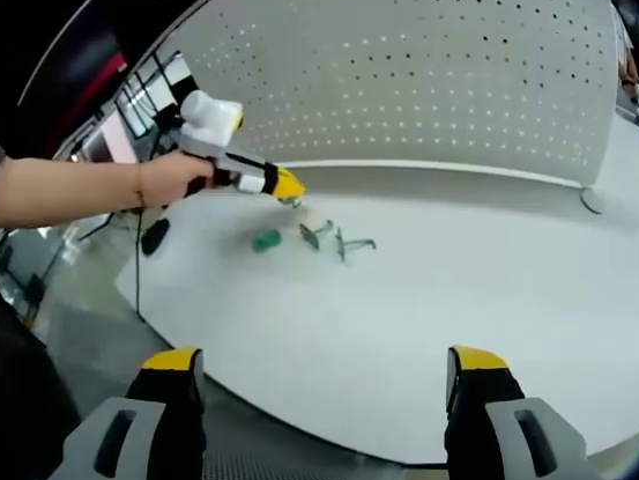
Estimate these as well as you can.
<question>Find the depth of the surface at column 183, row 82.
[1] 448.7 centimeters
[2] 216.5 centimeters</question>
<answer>[2]</answer>
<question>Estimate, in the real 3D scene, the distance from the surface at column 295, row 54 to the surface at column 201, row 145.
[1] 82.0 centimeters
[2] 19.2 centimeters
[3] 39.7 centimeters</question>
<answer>[2]</answer>
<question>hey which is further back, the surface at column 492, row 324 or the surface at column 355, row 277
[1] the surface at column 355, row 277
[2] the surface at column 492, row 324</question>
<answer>[1]</answer>
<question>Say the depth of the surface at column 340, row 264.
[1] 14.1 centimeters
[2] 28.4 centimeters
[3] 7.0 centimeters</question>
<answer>[2]</answer>
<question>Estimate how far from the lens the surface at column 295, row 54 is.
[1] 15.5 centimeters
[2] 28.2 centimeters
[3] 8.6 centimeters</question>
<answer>[2]</answer>
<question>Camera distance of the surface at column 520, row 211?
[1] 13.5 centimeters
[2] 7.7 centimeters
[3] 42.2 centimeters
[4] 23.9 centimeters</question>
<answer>[4]</answer>
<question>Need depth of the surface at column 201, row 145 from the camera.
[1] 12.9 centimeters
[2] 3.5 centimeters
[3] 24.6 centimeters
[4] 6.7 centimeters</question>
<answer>[3]</answer>
